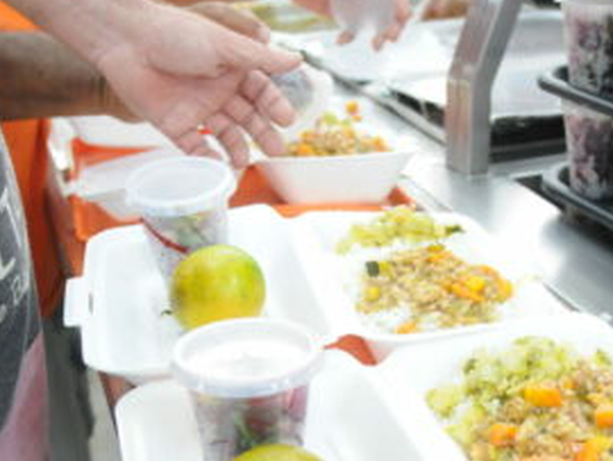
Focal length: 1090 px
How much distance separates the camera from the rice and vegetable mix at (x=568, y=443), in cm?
61 cm
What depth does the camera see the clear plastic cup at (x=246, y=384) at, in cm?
56 cm
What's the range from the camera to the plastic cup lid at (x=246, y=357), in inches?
24 in
